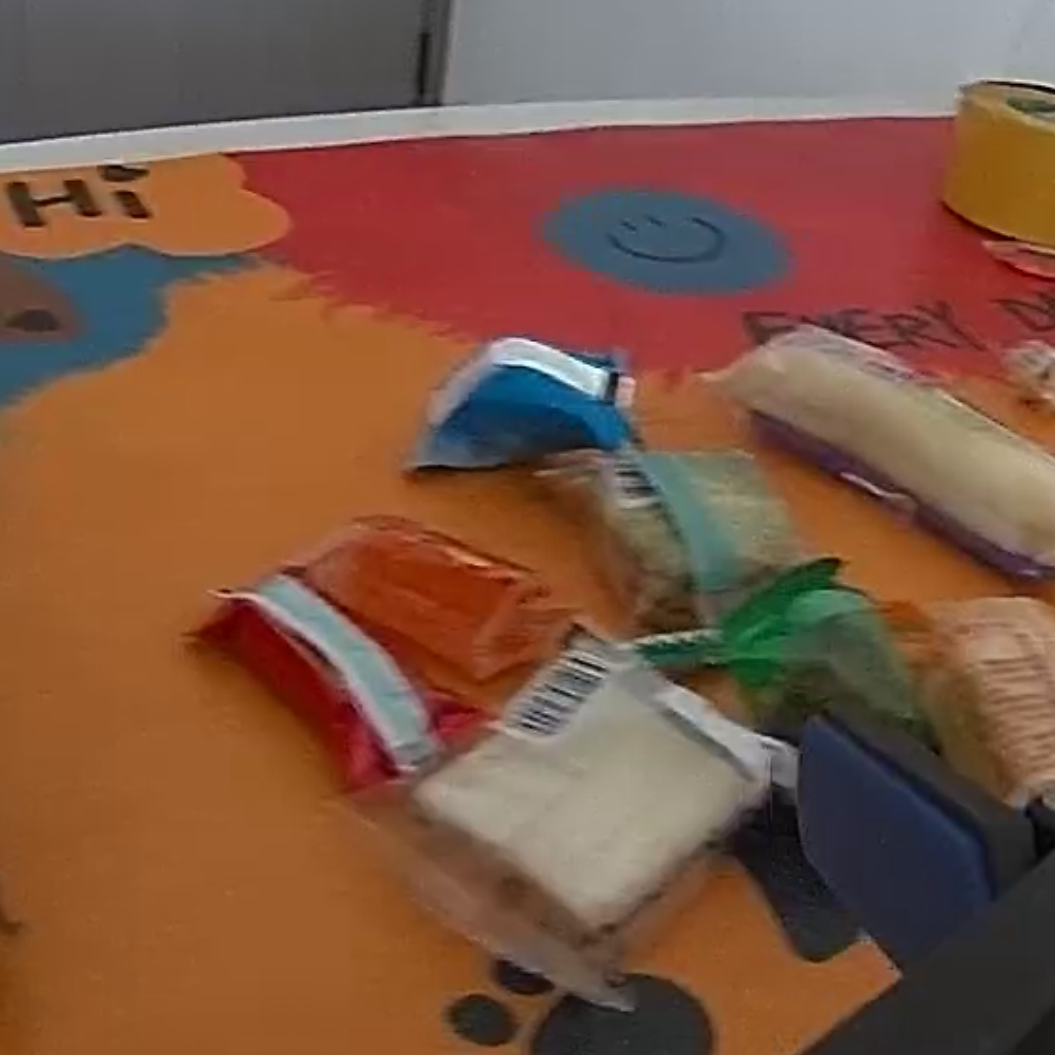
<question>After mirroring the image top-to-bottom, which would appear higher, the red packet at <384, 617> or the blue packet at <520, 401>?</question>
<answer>the red packet</answer>
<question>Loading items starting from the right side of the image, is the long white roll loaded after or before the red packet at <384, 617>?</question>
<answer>before</answer>
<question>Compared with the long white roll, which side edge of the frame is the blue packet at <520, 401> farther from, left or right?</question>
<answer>right</answer>
